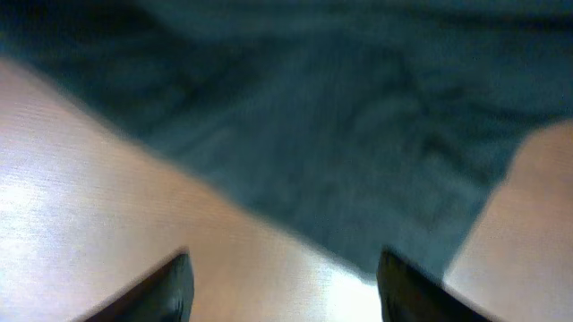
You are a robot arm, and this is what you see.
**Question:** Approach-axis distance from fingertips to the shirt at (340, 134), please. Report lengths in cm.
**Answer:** Close to 8 cm.

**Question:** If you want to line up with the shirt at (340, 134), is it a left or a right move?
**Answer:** Right, I think.

